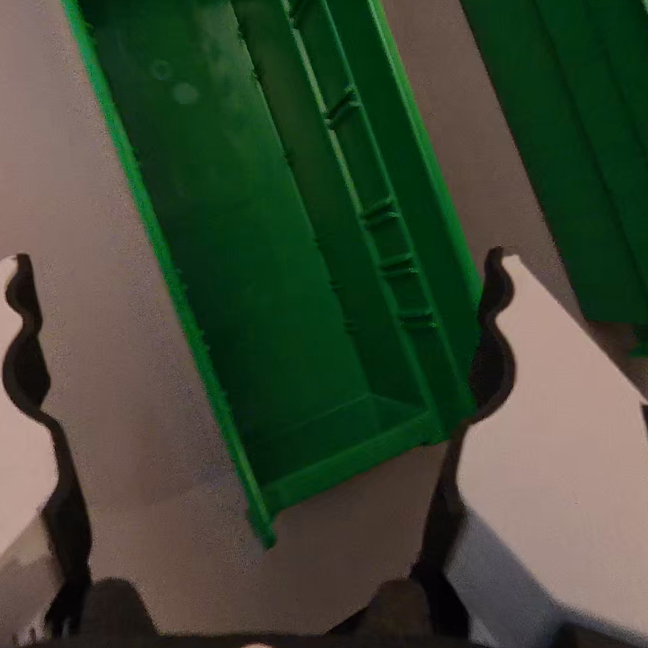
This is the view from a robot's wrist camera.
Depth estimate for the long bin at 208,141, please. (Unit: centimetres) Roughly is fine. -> 27 cm
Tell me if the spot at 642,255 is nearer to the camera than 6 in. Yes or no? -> no
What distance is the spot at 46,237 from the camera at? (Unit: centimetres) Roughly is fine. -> 24 cm
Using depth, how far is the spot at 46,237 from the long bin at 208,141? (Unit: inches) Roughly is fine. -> 4 in
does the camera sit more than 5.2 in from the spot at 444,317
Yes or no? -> yes
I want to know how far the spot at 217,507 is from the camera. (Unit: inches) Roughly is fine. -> 11 in
